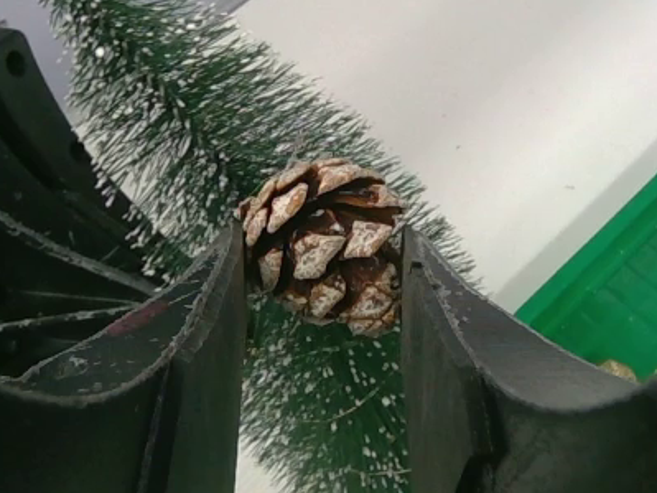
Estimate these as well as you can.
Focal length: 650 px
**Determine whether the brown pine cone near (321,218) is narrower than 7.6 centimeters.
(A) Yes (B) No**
(A)

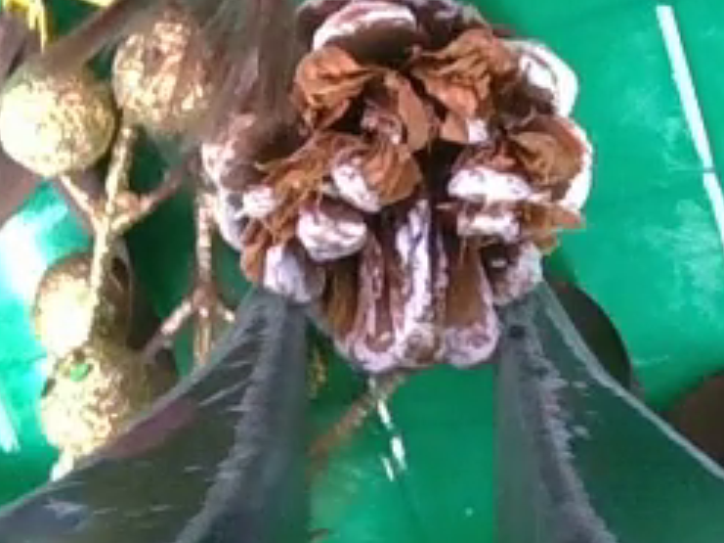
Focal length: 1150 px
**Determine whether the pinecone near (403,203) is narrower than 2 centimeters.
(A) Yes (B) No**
(B)

